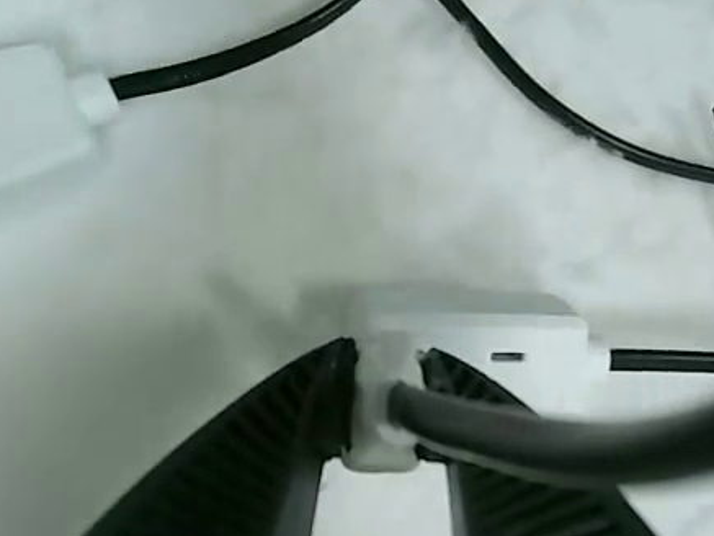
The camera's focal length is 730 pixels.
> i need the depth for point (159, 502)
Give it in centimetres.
The camera is 9.3 cm from point (159, 502).
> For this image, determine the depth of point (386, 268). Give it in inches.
Roughly 6.8 in.
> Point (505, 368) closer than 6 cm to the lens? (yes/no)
No
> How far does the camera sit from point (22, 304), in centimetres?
Around 16.3 cm.
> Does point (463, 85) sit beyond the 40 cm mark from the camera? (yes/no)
No
